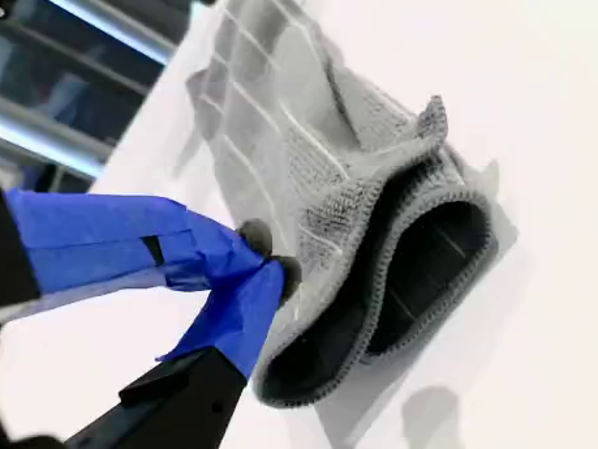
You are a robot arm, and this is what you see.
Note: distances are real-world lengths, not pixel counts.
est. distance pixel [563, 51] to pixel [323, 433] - 14.4 cm
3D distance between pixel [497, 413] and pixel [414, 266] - 4.5 cm
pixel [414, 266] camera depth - 17.2 cm
